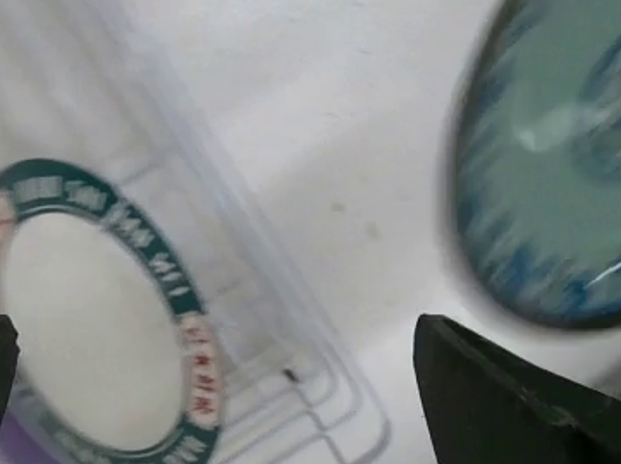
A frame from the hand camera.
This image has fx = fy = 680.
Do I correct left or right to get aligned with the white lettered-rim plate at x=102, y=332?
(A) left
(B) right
(A) left
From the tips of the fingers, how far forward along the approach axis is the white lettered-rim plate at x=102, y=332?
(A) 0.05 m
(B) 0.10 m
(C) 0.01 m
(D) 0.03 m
(B) 0.10 m
